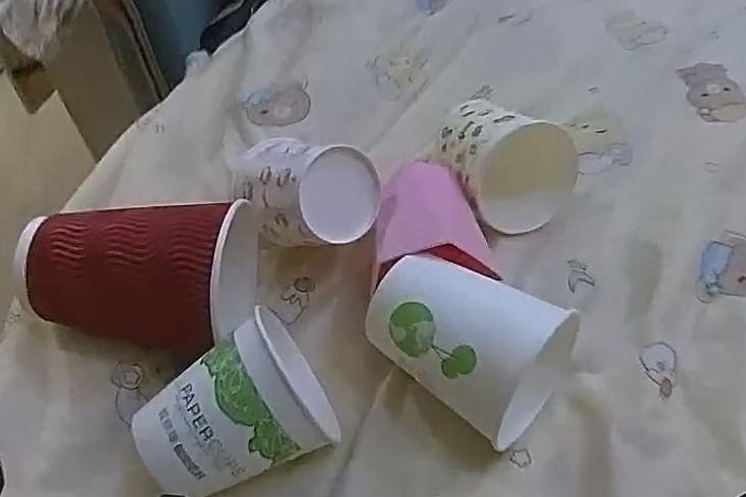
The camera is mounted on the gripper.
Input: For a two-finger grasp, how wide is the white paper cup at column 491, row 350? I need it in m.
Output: 0.058 m.
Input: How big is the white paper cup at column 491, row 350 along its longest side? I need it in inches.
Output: 3.8 in.
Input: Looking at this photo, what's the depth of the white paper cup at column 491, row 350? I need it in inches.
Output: 10.1 in.
